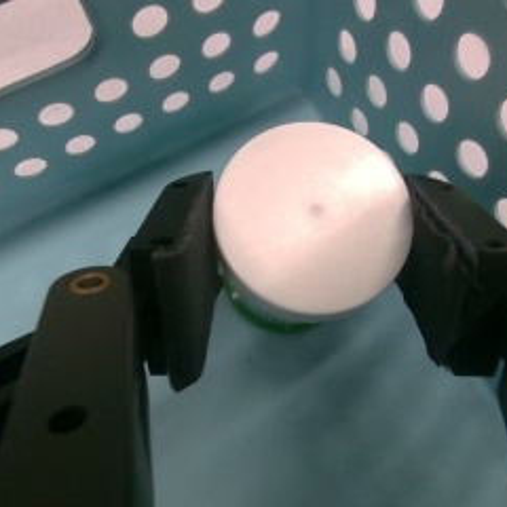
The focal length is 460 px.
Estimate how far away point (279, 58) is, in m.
0.14
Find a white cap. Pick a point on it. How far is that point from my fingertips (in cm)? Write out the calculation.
Where the fingertips would meet: at (296, 233), depth ~ 10.8 cm
White cap: at (311, 201), depth ~ 8.4 cm
Ahead = object depth - fingertip depth = 8.4 - 10.8 = -2.4 cm
Right of the fingertips ~ 0.2 cm
Down from the fingertips ~ -0.5 cm
Total distance = sqrt(ahead**2 + right**2 + down**2) = sqrt((-2.4)**2 + 0.2**2 + (-0.5)**2) = 2.5 cm
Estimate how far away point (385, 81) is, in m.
0.11
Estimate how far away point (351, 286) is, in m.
0.08
